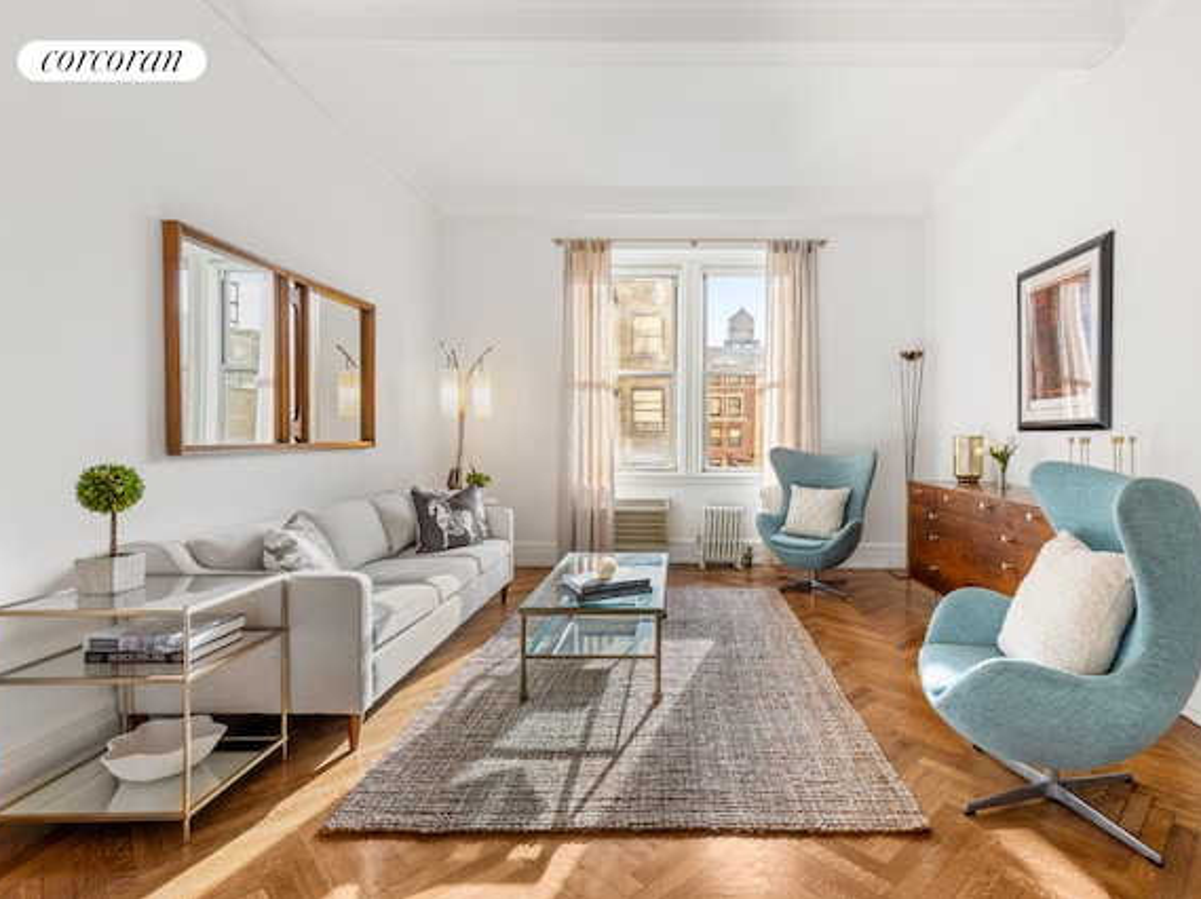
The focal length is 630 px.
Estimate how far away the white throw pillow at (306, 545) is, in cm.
257.9
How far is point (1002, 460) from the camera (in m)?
3.965
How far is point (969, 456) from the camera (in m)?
4.180
